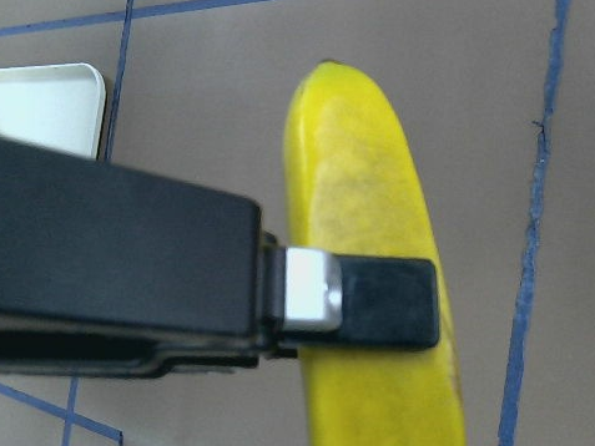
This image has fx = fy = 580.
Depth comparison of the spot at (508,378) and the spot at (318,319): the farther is the spot at (508,378).
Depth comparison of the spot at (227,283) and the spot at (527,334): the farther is the spot at (527,334).
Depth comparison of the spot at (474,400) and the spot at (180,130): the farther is the spot at (180,130).
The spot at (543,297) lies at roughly 351 mm from the camera.
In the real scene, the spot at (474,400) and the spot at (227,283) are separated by 308 mm, point to point.
